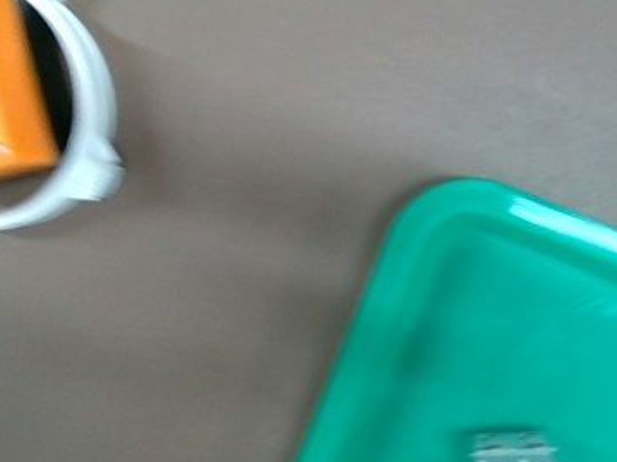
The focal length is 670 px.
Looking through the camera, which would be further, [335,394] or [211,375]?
[211,375]

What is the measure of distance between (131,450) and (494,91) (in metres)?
0.257

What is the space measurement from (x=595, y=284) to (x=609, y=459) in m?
0.084

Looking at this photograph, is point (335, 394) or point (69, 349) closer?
point (335, 394)

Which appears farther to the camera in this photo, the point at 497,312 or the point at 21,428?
the point at 21,428

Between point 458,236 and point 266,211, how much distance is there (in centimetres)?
9.2

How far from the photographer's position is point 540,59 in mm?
289

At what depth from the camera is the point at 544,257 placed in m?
0.295

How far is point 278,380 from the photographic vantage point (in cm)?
32.8

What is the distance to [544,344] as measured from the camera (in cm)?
29.9

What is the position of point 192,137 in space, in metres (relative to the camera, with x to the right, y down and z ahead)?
(-0.055, -0.044, 0.326)

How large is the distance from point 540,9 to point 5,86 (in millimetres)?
228

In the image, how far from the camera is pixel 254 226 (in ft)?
1.062

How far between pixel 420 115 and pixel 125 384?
0.201m

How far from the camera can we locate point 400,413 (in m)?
0.316

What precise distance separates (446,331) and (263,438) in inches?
4.29

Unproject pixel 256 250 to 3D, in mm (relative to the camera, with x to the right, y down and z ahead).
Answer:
(-25, 10, 325)

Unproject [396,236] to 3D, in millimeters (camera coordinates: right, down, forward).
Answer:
(38, 3, 283)

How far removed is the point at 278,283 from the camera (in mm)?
324

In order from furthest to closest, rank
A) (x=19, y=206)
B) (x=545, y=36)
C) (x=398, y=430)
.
(x=19, y=206) → (x=398, y=430) → (x=545, y=36)

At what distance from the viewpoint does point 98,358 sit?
13.70 inches

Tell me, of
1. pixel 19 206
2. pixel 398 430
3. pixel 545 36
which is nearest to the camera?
pixel 545 36

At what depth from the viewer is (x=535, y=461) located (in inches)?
10.46
